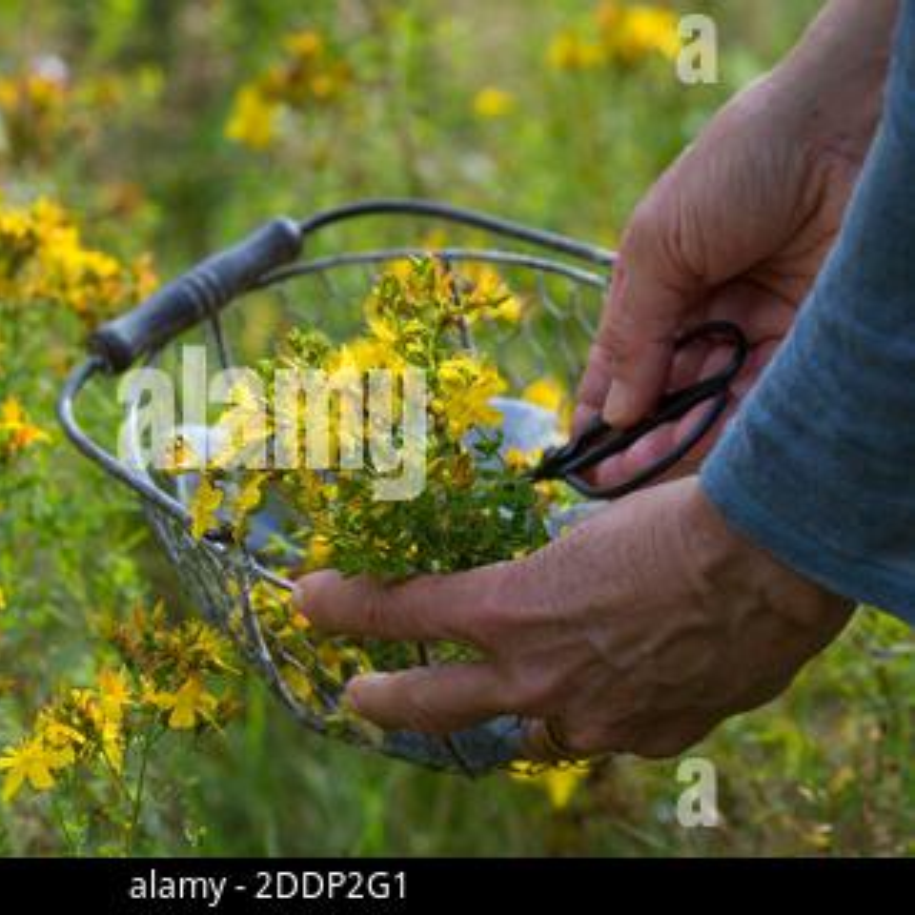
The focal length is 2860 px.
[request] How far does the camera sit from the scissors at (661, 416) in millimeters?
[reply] The scissors at (661, 416) sits about 996 millimeters away.
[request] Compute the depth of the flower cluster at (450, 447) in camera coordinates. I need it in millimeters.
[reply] It's roughly 879 millimeters from the lens.
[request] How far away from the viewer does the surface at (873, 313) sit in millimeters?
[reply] I'd say 801 millimeters.
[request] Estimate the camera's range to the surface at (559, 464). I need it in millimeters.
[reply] Looks like 993 millimeters.
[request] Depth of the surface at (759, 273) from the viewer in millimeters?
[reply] Approximately 1033 millimeters.
